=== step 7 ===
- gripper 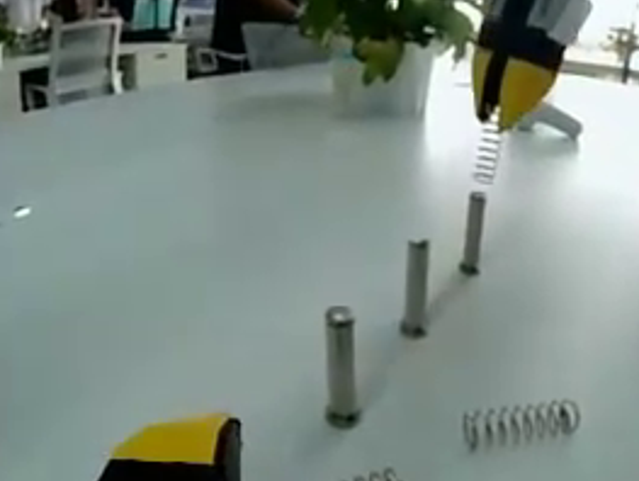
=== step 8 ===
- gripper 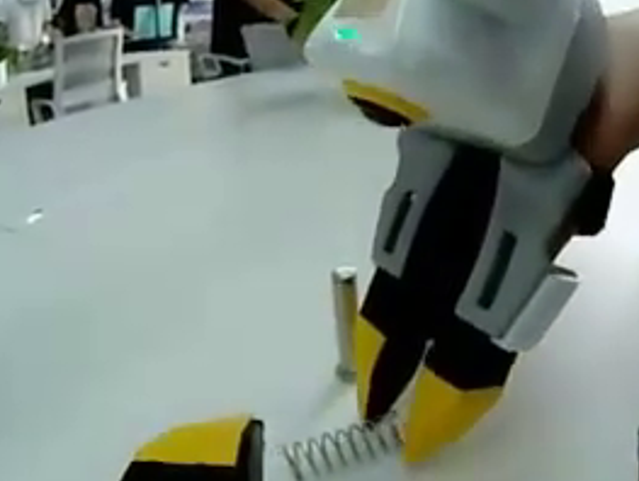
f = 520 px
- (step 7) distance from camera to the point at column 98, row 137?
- Depth: 29.9 inches.
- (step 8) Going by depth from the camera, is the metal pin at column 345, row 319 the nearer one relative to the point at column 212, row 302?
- Yep.
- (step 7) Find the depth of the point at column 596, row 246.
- Its depth is about 15.2 inches.
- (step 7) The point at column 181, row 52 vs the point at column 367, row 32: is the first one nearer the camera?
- Nope.
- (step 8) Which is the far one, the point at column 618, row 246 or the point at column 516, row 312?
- The point at column 618, row 246 is farther.
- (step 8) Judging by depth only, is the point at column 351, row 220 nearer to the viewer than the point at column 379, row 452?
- Nope.
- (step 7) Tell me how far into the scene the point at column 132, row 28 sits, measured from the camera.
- That's 136.3 inches.
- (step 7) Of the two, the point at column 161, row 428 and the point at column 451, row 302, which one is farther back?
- The point at column 451, row 302 is the farther one.
